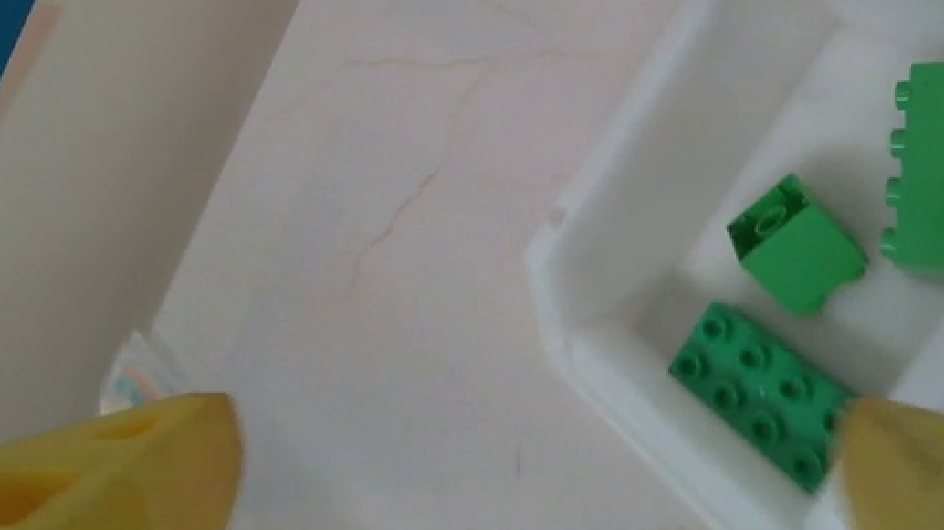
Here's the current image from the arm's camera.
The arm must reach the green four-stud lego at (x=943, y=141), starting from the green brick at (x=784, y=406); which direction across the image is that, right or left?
right
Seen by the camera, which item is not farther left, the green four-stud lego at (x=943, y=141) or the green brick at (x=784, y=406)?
the green four-stud lego
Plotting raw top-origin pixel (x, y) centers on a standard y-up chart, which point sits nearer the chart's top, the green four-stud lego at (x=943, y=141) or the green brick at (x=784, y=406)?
the green brick
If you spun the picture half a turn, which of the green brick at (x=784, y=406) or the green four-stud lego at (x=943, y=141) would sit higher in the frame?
the green brick
